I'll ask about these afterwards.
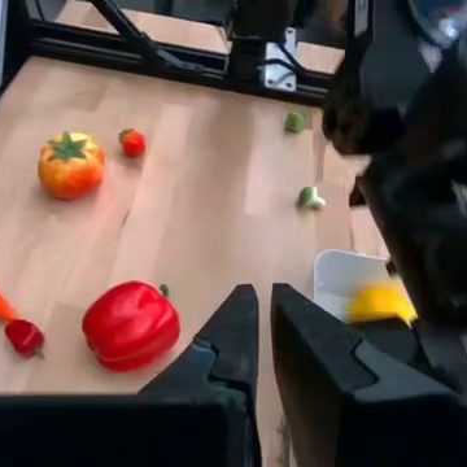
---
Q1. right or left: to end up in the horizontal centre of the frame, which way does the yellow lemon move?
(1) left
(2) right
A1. 1

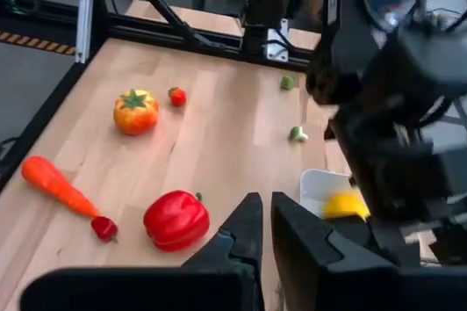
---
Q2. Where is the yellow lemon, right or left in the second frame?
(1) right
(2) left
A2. 1

